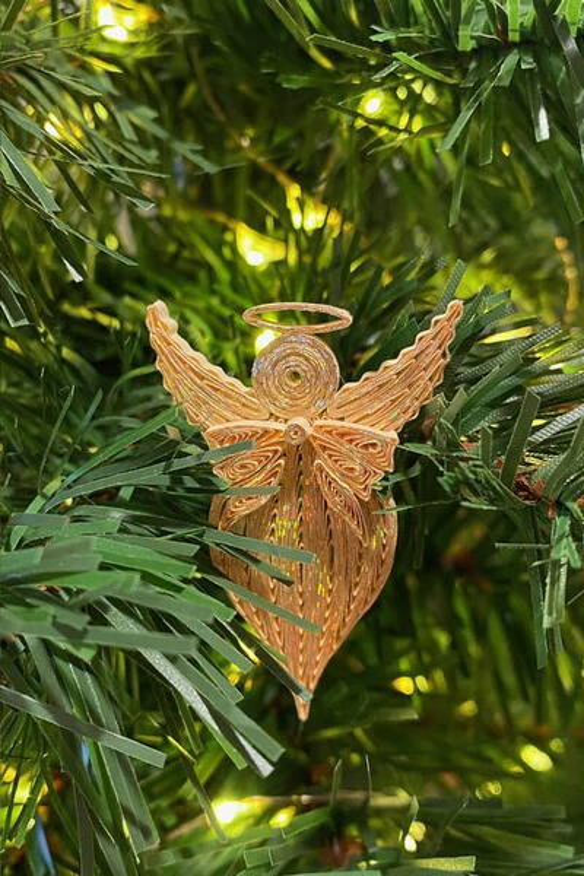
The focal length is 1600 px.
Prompt: How long is the quilled angel ornament @ (x=307, y=467) from one end to the other? Use inches. Round it. Spell it out.
Response: Four inches.

Prompt: Say the depth of the angel wing @ (x=400, y=380). Use inches. Round it. Spell it out.
Response: Thirteen inches.

